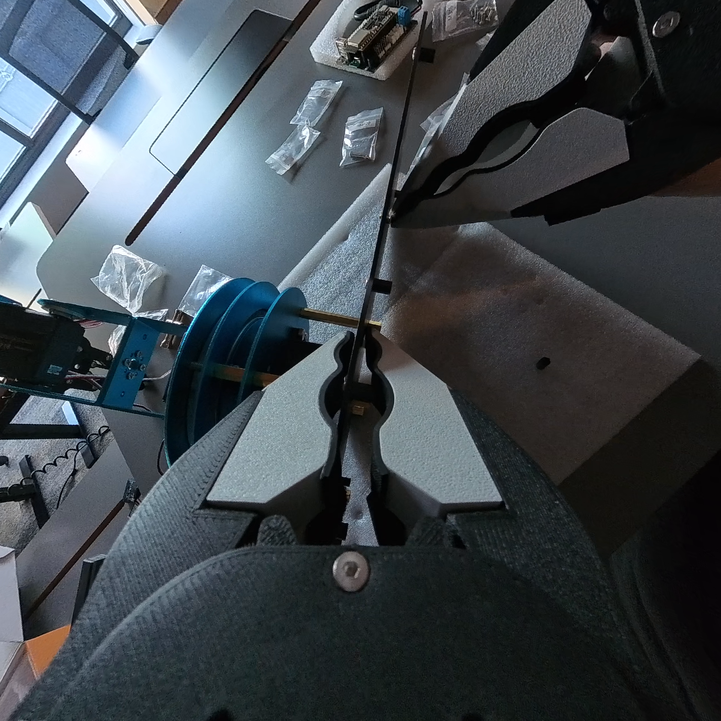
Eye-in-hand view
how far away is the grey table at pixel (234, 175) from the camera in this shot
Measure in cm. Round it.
37 centimetres

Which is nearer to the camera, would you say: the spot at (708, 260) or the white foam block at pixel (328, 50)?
the spot at (708, 260)

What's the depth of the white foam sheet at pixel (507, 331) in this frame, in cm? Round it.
22 centimetres

